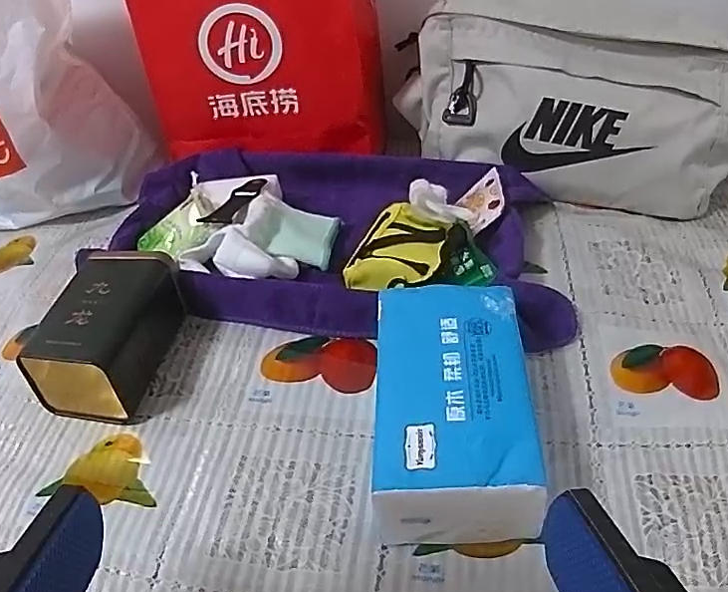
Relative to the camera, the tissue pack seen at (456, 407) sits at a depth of 31.4 cm.
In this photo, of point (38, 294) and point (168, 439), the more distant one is point (38, 294).
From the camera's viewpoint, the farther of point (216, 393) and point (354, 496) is point (216, 393).
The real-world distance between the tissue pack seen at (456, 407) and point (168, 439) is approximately 19.6 cm.
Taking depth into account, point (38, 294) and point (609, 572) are 56.4 cm apart.
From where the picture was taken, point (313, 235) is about 51.6 cm away.
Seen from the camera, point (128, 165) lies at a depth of 62.4 cm.
